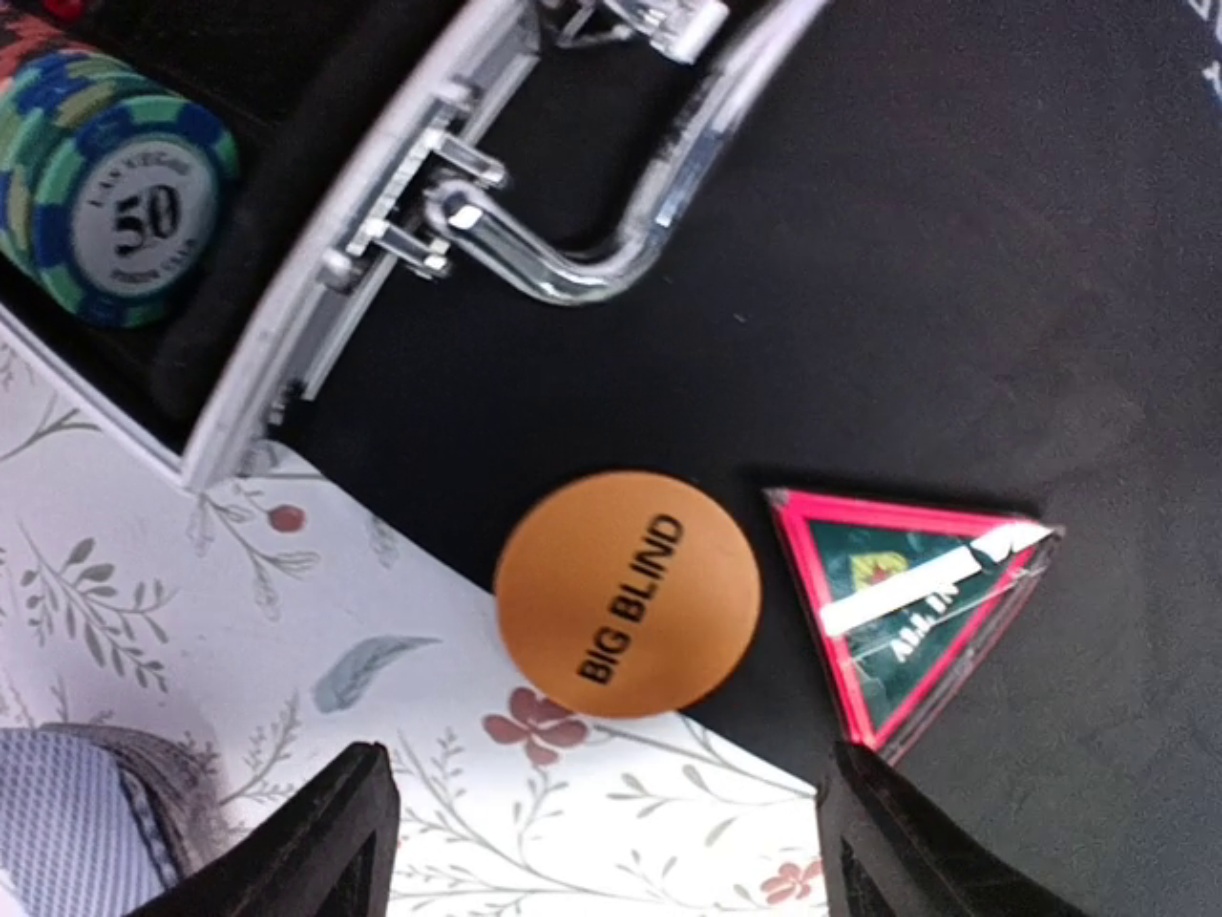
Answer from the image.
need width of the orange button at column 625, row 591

Best guess: 4.8 cm.

